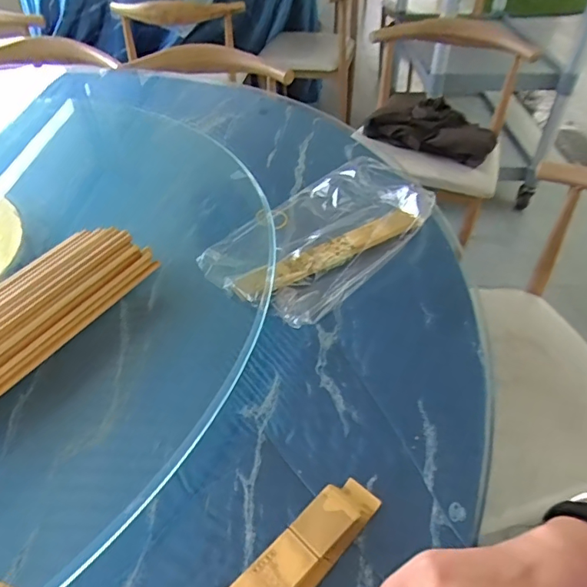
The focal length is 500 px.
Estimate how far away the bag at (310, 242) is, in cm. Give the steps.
Edge pixels: (243, 300), (416, 183)
Actual span ≈ 25.6 cm
Span in the image = √((416 - 243)² + (300 - 183)²) = 209 px
Depth = focal length · actual span / span in the image = 500 · 25.6 / 209 = 61.2 cm
